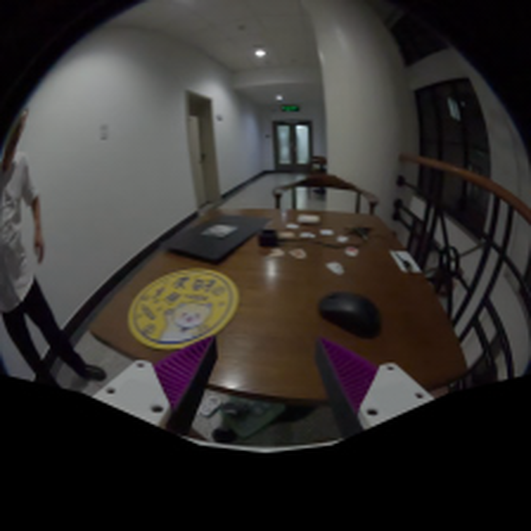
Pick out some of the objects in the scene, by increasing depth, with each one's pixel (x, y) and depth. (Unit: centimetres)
- black computer mouse: [354, 314], 28.0 cm
- yellow round mouse pad: [181, 309], 35.0 cm
- white card: [335, 269], 44.1 cm
- small black box: [269, 238], 53.6 cm
- black laptop: [216, 238], 58.3 cm
- small white box: [302, 219], 67.4 cm
- wooden chair: [316, 181], 135.1 cm

